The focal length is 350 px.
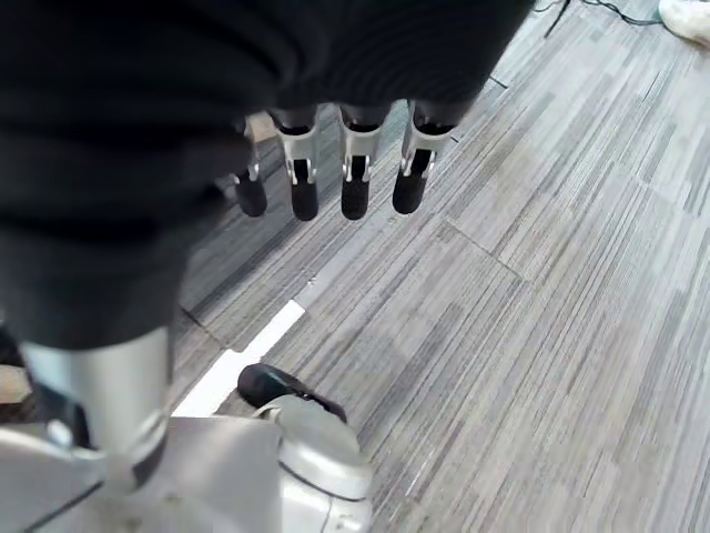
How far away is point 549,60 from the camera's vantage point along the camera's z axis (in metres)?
0.979

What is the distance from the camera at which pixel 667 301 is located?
73.6 cm

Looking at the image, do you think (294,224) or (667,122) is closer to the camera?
(294,224)

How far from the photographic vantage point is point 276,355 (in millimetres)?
606

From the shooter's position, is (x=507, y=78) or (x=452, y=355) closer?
(x=452, y=355)

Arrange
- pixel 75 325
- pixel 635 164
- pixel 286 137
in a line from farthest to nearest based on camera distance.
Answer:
pixel 635 164
pixel 286 137
pixel 75 325

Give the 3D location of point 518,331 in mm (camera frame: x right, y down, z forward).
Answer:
(330, 87, 670)

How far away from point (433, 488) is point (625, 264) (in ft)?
2.053

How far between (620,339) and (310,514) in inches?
28.97

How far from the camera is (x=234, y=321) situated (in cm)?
61.8

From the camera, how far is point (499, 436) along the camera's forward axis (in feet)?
1.964

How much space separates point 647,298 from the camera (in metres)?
0.733

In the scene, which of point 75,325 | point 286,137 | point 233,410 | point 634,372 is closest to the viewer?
point 75,325

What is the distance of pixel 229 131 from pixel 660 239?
104.1 cm

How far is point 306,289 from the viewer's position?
65.3 cm

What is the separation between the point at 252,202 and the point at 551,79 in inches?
43.91

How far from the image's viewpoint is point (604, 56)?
1016 mm

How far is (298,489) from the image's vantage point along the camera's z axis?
8.66 inches

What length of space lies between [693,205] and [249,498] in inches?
45.70

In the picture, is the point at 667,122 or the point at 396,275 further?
the point at 667,122

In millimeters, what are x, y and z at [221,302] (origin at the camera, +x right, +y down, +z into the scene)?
(-227, 29, 627)

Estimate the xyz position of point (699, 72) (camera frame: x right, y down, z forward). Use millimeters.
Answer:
(1090, -661, 1050)

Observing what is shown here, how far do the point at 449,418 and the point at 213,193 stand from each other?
2.044 feet
